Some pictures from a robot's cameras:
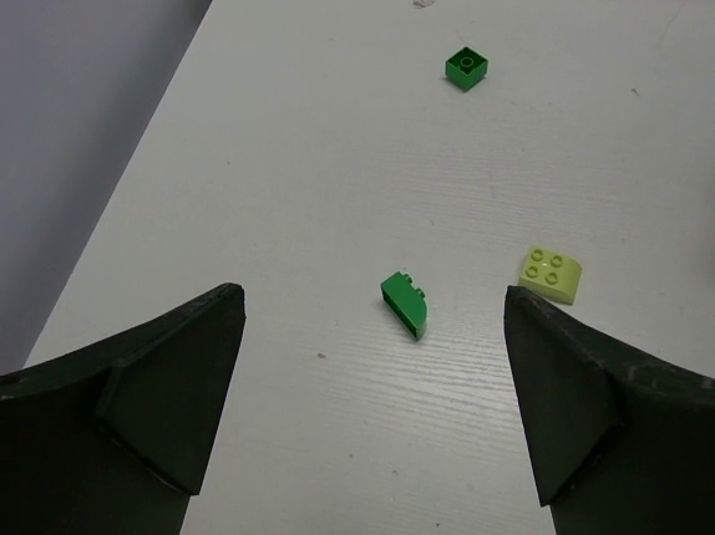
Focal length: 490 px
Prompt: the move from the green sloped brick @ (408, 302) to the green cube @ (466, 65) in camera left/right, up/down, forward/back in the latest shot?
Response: 66 mm right; 230 mm up; 125 mm forward.

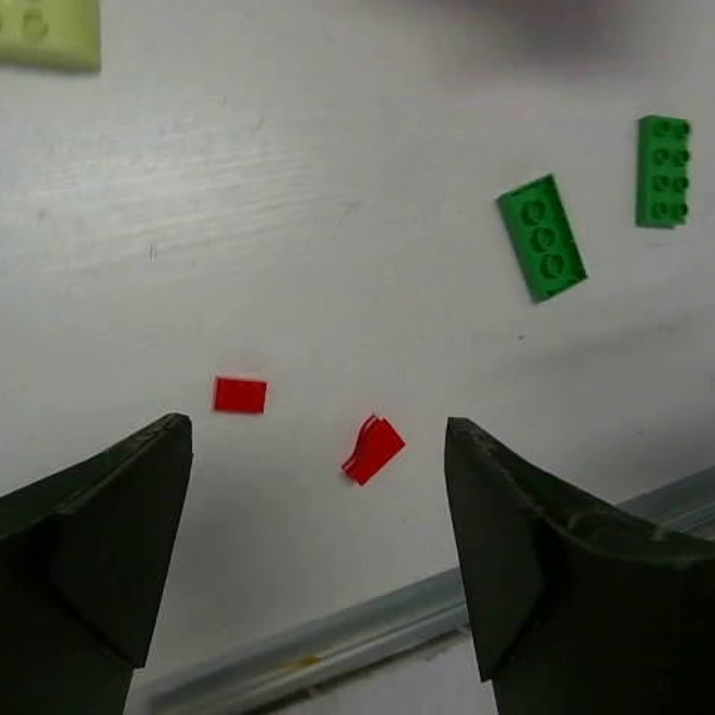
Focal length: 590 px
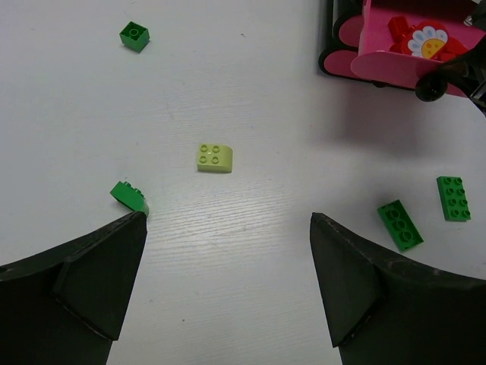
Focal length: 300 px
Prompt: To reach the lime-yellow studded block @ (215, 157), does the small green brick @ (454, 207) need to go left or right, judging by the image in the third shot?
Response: Left.

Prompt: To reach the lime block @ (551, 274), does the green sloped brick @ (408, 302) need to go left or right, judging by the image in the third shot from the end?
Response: Right.

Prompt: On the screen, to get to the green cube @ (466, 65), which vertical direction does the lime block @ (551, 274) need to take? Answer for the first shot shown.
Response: Up.

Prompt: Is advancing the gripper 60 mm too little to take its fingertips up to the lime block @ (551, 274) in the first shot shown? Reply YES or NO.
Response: YES.

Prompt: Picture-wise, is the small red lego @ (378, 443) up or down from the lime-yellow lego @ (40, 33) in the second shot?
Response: Down.

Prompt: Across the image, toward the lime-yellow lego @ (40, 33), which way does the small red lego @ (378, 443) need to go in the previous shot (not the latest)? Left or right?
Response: Left.

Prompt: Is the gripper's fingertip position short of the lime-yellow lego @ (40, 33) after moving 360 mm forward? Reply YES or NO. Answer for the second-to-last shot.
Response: NO.

